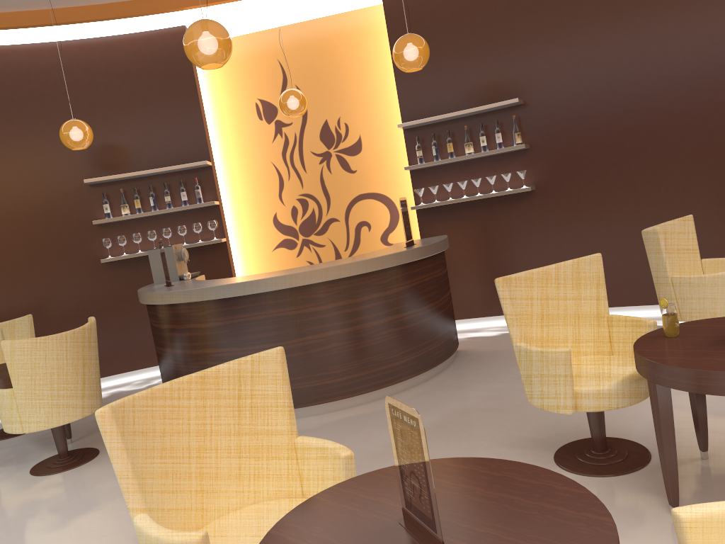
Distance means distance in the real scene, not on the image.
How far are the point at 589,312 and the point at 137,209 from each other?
5150 mm

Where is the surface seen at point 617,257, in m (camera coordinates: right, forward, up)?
(2.49, 6.13, 0.14)

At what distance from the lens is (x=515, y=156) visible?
643 cm

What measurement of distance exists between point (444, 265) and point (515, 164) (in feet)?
5.14

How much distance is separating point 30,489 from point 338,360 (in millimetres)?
2257

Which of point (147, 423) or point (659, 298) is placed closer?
point (147, 423)

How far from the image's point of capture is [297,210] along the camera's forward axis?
25.7ft

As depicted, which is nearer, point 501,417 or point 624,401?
point 624,401

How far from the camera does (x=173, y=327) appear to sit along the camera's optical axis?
5010 mm

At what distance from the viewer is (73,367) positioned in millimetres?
4401

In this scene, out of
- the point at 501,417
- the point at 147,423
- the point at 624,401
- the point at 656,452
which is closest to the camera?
the point at 147,423

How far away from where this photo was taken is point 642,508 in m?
2.72

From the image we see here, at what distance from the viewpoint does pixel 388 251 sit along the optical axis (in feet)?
16.7

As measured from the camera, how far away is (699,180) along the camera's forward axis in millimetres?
5615

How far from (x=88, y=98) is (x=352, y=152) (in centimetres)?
301

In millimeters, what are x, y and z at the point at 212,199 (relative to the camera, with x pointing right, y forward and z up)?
(-1703, 7140, 825)

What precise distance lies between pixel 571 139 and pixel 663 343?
384cm

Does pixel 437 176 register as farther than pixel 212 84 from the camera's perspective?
No

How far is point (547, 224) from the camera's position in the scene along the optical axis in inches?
252

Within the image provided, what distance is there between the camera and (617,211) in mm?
6061

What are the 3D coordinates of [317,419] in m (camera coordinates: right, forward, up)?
(-0.33, 4.65, -1.09)

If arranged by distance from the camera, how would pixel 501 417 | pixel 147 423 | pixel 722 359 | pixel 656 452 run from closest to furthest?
pixel 147 423, pixel 722 359, pixel 656 452, pixel 501 417

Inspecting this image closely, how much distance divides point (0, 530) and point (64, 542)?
60 cm
